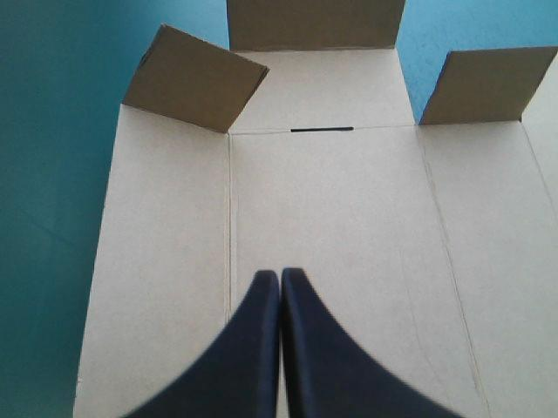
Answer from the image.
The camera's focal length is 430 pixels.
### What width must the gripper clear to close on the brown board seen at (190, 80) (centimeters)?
9 cm

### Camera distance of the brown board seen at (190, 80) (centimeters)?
36 cm

